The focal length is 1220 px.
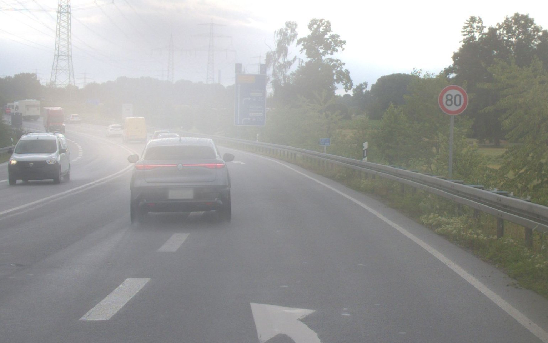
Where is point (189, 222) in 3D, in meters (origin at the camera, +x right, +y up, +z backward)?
(-1.46, -0.88, -21.14)

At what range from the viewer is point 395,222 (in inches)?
824

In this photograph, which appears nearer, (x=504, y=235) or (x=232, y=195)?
(x=504, y=235)

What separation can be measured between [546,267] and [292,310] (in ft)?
11.6

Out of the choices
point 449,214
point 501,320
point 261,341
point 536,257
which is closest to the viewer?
point 261,341

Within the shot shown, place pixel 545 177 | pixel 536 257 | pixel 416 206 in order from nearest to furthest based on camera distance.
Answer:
pixel 536 257 < pixel 416 206 < pixel 545 177

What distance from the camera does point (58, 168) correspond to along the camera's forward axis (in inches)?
1667

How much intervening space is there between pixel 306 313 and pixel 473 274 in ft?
11.3

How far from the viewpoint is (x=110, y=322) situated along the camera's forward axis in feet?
32.8

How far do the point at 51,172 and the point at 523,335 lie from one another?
34505mm

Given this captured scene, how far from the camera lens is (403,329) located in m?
9.58

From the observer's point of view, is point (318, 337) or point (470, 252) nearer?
point (318, 337)

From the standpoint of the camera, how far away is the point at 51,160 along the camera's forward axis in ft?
139

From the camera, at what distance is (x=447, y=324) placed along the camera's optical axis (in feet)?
32.0

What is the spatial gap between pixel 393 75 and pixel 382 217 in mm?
3587

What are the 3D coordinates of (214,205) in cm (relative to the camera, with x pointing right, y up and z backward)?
(-98, -56, -2015)

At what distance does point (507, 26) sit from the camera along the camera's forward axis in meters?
24.1

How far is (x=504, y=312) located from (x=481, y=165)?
42107 mm

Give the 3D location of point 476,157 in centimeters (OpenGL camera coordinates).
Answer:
(842, 58, -5077)

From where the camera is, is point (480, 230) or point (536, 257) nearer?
point (536, 257)

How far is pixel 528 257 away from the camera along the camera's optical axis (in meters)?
14.6

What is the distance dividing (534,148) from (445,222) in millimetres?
22468

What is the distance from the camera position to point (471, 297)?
37.2 feet
